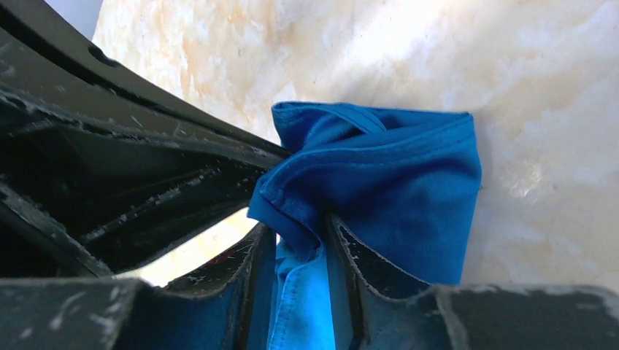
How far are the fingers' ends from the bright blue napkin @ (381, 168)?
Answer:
50 millimetres
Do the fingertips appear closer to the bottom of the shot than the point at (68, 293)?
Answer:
no
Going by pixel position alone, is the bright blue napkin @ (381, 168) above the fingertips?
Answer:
yes
